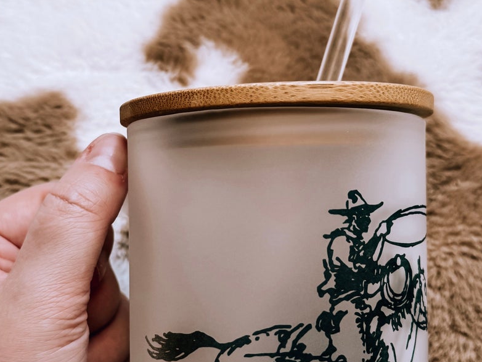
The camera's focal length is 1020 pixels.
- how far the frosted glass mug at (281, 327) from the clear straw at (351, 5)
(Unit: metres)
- around 0.104m
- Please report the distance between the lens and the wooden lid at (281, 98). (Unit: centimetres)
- around 25.4cm
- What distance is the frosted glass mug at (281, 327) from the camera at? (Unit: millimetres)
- around 267mm
